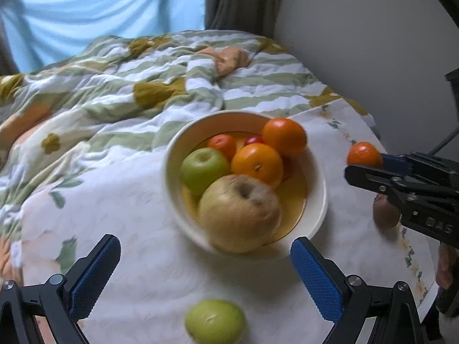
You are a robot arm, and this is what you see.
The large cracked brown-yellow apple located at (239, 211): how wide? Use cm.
6.7 centimetres.
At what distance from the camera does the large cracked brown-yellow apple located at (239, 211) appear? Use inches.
5.9 inches.
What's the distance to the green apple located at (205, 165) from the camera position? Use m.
0.200 metres.
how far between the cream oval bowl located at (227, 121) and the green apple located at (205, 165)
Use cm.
10.4 centimetres.
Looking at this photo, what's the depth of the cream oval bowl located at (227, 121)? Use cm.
27.3 centimetres.
